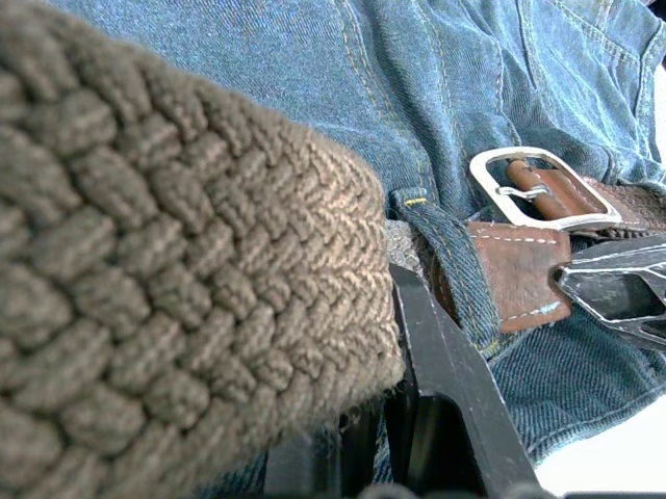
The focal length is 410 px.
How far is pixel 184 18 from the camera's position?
0.12 meters

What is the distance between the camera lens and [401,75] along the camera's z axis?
0.519 ft

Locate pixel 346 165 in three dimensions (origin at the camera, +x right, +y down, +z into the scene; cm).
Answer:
(0.2, -1.2, 6.5)

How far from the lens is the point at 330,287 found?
5.8 centimetres

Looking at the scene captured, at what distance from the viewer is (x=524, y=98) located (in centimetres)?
20.1

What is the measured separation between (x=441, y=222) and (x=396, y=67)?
83mm

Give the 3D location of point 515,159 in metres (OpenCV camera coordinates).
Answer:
(0.070, -0.032, 0.156)

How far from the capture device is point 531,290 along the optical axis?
0.12 meters

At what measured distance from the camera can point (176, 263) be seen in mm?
48

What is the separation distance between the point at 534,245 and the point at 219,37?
11.1cm

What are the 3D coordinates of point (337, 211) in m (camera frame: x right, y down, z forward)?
(0.001, -0.005, 0.062)

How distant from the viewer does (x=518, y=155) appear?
0.16 m

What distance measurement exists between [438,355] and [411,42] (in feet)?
0.46

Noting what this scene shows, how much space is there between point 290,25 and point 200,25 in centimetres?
3.1

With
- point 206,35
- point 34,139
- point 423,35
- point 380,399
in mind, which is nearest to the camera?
point 34,139

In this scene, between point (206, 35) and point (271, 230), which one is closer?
point (271, 230)

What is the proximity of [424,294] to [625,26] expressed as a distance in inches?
14.66

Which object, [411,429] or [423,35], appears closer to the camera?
[411,429]

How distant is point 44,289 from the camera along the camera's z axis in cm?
4.0

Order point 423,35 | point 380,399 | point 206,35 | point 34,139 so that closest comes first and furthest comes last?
1. point 34,139
2. point 380,399
3. point 206,35
4. point 423,35

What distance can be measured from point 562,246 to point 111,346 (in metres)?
0.12

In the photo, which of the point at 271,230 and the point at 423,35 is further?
the point at 423,35

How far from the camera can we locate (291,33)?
0.14 metres
